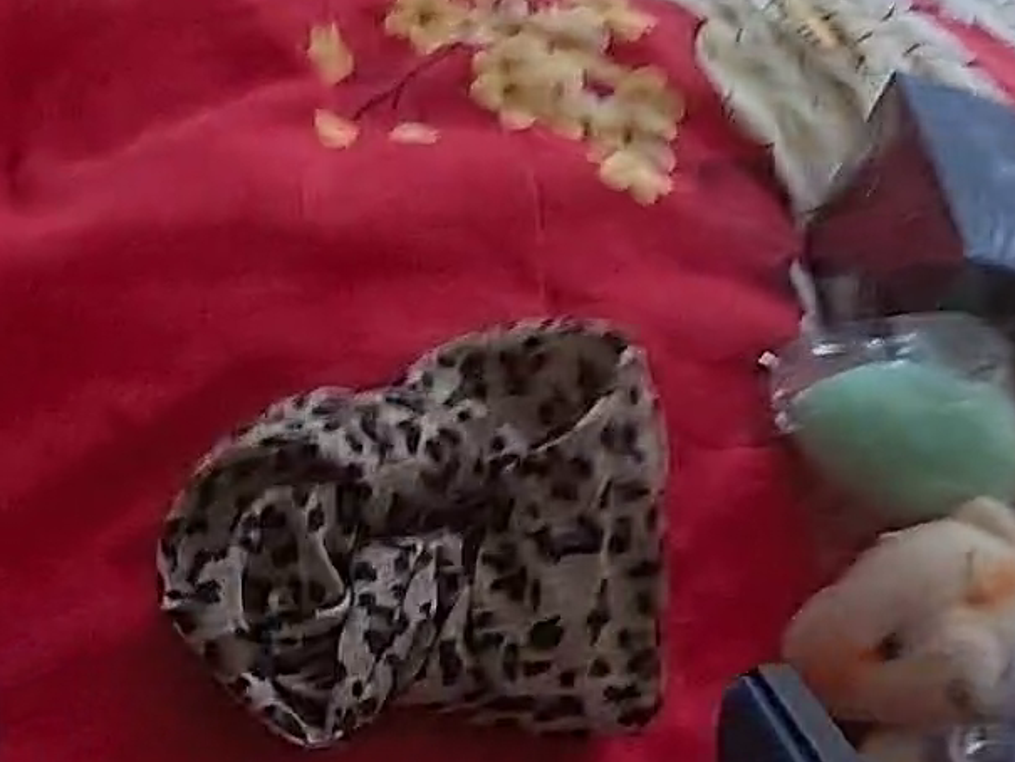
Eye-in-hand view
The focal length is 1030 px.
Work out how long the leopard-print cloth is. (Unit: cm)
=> Estimated 9.0 cm.
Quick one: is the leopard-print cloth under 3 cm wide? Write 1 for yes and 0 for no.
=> 0
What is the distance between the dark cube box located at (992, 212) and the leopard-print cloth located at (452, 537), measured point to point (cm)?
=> That's roughly 16.4 cm.
